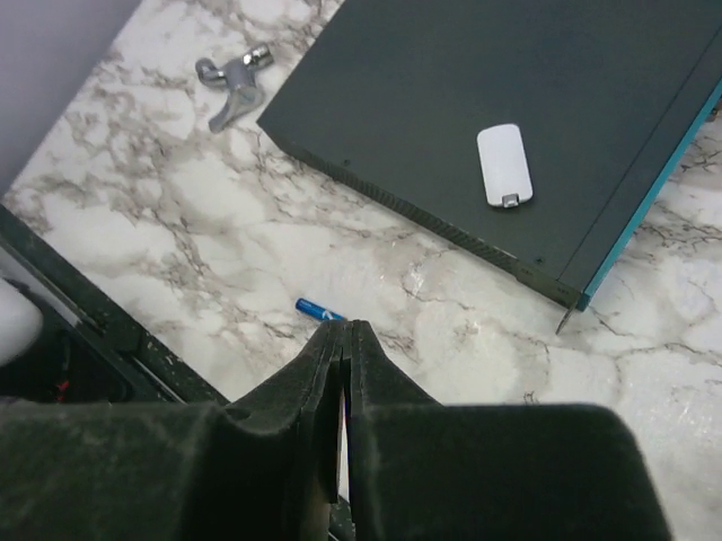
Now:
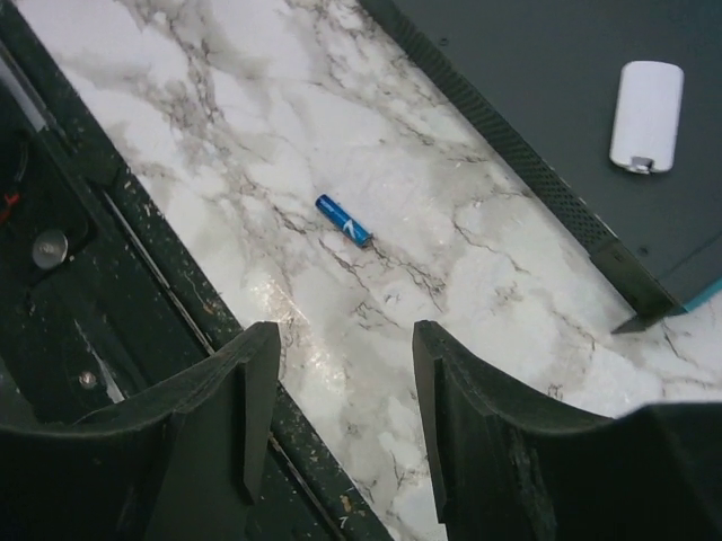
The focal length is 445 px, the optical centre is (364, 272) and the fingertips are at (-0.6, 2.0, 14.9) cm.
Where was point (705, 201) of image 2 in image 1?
[569, 209]
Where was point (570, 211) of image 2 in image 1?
[481, 250]
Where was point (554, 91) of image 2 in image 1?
[434, 170]
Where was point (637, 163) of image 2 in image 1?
[508, 200]
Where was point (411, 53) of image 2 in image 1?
[332, 175]
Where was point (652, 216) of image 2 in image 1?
[536, 234]
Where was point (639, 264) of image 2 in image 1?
[540, 272]
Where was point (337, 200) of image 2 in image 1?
[311, 299]
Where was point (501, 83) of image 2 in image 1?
[395, 177]
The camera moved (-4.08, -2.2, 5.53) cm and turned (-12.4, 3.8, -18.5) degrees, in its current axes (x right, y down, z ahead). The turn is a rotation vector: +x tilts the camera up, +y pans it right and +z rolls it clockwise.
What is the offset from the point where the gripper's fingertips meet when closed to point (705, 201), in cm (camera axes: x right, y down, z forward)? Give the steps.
Match in image 1: (569, 209)
Lens distortion: small
Without the rotation = (569, 209) rotated by (12.4, -3.8, 18.5) degrees = (566, 177)
Disparity in x = 566 - 705 = -139 px
Pixels from centre = 566 - 364 = 202 px
Depth = (focal length * move right - pixels from centre * move ahead) / disparity = (445 * (-4.08) - 202 * 5.53) / (-139) = (-1815.6 - 1117.06) / (-139) = -2932.66 / (-139) = 21.1 cm
Right of the camera: about 16.5 cm
Down from the camera: about -3.5 cm
Offset = (right, down, depth) - fingertips = (16.5, -3.5, 21.1) - (-0.6, 2.0, 14.9) = (17.1, -5.5, 6.2) cm
Between the fingers? no
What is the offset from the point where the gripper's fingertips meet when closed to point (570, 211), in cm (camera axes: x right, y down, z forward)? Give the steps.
Match in image 1: (481, 250)
Lens distortion: small
Without the rotation = (481, 250) rotated by (12.4, -3.8, 18.5) degrees = (469, 188)
Disparity in x = 469 - 570 = -101 px
Pixels from centre = 469 - 364 = 105 px
Depth = (focal length * move right - pixels from centre * move ahead) / disparity = (445 * (-4.08) - 105 * 5.53) / (-101) = (-1815.6 - 580.65) / (-101) = -2396.25 / (-101) = 23.7 cm
Right of the camera = (x - centre x) * depth / focal length = (570 - 364) * 23.7 / 445 = 11.0 cm
Down from the camera = (y - centre y) * depth / focal length = (211 - 272) * 23.7 / 445 = -3.2 cm
Offset = (right, down, depth) - fingertips = (11.0, -3.2, 23.7) - (-0.6, 2.0, 14.9) = (11.6, -5.2, 8.8) cm
Between the fingers? no
